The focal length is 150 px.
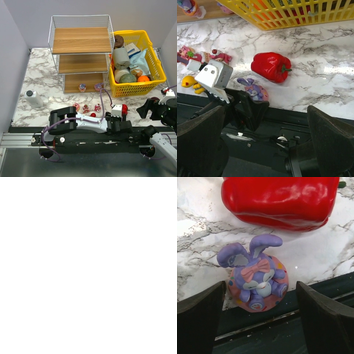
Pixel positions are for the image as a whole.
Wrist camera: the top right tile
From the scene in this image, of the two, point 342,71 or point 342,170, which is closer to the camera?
point 342,170

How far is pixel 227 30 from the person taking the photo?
1.476 ft

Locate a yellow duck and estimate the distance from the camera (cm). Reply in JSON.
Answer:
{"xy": [190, 83], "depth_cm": 43.5}

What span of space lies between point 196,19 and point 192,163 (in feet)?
1.685

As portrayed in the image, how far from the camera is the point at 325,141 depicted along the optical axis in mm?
96

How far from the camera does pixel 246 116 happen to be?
0.938ft

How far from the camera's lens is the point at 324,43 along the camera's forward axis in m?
0.349

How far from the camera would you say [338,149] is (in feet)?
0.251

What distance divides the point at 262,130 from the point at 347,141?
34.6 cm

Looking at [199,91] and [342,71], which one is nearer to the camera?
[342,71]

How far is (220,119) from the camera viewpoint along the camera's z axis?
137 mm

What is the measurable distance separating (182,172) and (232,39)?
41.5 centimetres

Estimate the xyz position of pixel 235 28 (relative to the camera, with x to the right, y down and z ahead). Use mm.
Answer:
(-91, -181, 440)

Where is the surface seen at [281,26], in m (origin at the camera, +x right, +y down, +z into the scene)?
(0.040, -0.158, 0.366)

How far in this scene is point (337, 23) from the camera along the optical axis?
1.114ft

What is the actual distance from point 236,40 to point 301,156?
14.03 inches

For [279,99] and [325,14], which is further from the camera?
[279,99]

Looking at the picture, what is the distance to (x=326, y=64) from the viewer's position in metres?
0.345
